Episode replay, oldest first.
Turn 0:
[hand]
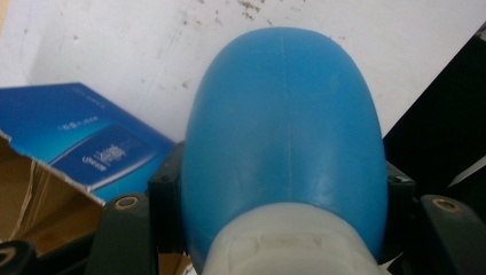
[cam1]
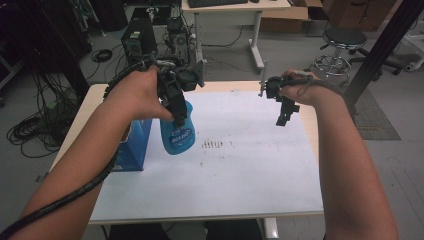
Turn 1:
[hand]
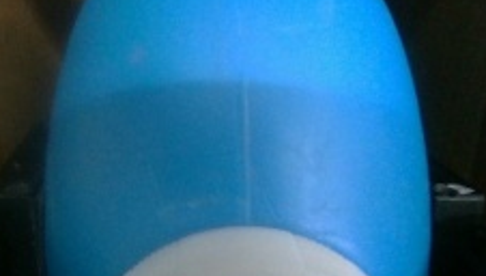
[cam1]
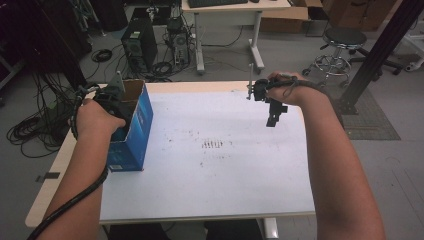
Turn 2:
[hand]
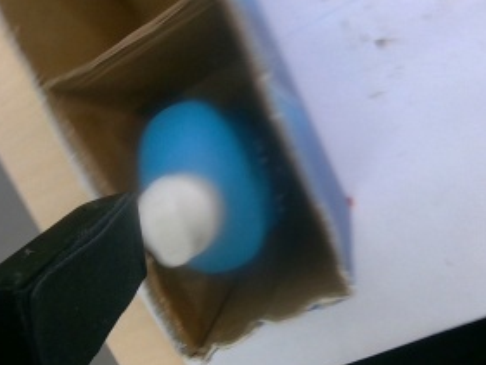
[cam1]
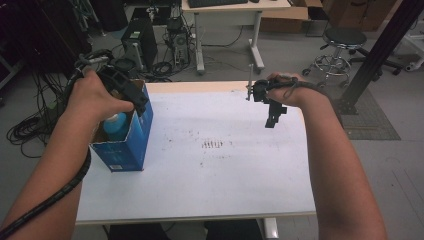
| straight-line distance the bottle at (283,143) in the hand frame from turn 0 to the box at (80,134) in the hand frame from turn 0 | 253 mm |
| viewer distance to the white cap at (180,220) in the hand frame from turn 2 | 146 mm |
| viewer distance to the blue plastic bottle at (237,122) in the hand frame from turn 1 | 68 mm |
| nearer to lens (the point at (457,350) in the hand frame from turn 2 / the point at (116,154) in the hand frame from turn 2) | the point at (116,154) in the hand frame from turn 2 |
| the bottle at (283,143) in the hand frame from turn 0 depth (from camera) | 67 mm |
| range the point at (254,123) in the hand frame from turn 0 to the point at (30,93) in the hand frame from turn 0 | 300 mm |
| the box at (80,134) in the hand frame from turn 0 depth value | 249 mm |
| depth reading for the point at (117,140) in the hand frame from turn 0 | 279 mm |
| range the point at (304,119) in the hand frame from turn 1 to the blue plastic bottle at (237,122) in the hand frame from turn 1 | 10 mm |
